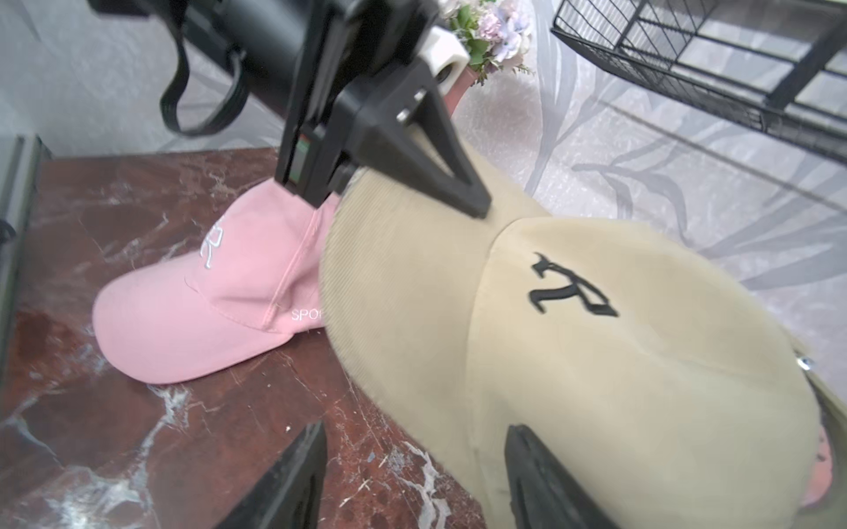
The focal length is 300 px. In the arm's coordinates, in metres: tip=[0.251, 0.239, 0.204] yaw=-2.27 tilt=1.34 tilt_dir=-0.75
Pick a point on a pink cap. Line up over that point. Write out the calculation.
Pink cap: at (195, 313)
Where the gripper would land: below the picture
Offset right in the picture ~ -0.183 m
Offset up in the picture ~ 0.151 m
Picture right, in the arm's axes = (cos(yaw), sin(yaw)) = (cos(-2.27), sin(-2.27)) = (-0.644, -0.765)
Picture up, in the arm's axes = (-sin(yaw), cos(yaw)) = (0.765, -0.644)
Move = offset right * picture right + offset up * picture up = -0.183 * (-0.644, -0.765) + 0.151 * (0.765, -0.644) = (0.233, 0.043) m
New position = tip + move = (0.251, 0.239) + (0.233, 0.043) = (0.484, 0.282) m
Distance to move = sqrt(0.233**2 + 0.043**2) = 0.237 m
Lined up before the move (within 0.02 m)? 0.237 >= 0.02, so no
